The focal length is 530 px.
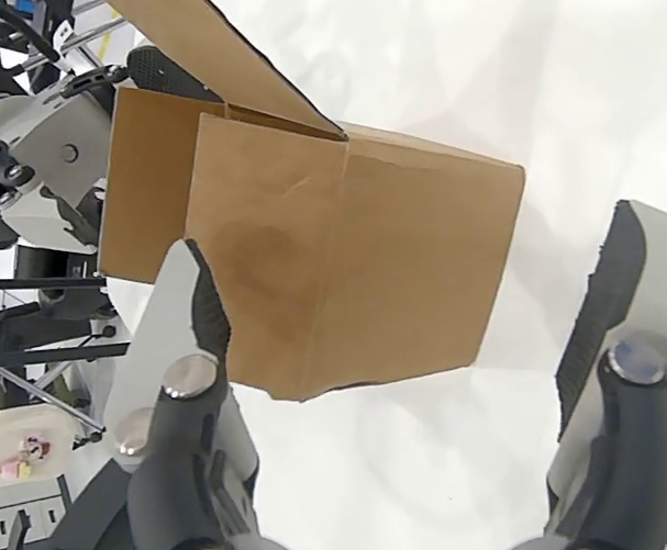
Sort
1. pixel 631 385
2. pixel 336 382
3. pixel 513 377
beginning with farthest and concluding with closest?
pixel 513 377
pixel 336 382
pixel 631 385

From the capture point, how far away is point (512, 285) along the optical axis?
196mm

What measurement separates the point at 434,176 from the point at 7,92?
26.1cm

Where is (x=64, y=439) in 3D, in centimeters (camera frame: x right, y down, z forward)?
(-89.1, 54.7, 205.5)

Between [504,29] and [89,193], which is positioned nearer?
[504,29]

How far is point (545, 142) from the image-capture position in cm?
17.9

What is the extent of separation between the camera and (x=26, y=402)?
214.4cm

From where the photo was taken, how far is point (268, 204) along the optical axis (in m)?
0.15

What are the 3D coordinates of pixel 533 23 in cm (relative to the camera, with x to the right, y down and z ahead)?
(7.3, -9.2, 17.9)

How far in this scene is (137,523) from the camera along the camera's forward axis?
77mm

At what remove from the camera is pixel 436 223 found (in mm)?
170

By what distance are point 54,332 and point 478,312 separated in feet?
7.32

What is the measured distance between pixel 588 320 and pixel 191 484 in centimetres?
6.6

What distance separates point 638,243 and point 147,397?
8.4 centimetres

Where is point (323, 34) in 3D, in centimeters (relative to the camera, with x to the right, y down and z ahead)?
(-0.7, -13.4, 29.2)

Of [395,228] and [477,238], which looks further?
[477,238]

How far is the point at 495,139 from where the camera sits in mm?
198

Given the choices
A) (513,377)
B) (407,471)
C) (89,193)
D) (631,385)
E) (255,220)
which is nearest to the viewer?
(631,385)

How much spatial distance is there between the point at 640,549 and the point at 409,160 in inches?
4.51

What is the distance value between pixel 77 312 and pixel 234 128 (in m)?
2.22

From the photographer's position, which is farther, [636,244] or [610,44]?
[610,44]

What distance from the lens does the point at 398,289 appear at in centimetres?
17.2

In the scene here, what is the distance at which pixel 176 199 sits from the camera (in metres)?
0.21
